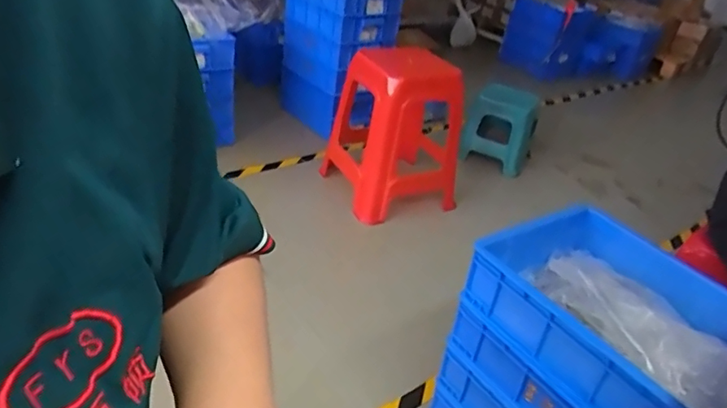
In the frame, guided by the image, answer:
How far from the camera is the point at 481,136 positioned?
212.4 cm

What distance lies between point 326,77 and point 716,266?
4.766 ft

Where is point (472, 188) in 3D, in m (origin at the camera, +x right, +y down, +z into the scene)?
(0.419, -0.061, 2.071)

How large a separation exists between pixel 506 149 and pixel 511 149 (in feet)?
0.072

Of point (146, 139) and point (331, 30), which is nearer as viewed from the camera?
point (146, 139)

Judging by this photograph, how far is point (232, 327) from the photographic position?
29.6 cm

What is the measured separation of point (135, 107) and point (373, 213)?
1.493 m

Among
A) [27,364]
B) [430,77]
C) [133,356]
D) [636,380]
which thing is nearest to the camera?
[27,364]

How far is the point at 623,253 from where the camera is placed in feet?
2.932

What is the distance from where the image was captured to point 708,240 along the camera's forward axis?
43.71 inches

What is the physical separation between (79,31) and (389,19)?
191.3 centimetres

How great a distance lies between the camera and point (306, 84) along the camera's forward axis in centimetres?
219.0

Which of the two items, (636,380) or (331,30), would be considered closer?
(636,380)

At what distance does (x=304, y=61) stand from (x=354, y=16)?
0.982ft

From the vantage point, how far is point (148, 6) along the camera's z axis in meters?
0.217

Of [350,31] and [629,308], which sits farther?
[350,31]

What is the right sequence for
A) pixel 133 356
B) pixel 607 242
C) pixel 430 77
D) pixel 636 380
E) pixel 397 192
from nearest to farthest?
pixel 133 356 < pixel 636 380 < pixel 607 242 < pixel 430 77 < pixel 397 192

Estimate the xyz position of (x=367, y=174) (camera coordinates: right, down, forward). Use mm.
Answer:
(14, -94, 1694)

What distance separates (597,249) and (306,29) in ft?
5.057

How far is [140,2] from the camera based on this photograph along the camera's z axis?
0.704ft

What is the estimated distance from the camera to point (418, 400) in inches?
45.55

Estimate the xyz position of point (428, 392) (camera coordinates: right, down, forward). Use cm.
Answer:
(14.0, 40.7, 116.0)

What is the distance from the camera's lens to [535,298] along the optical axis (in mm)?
738
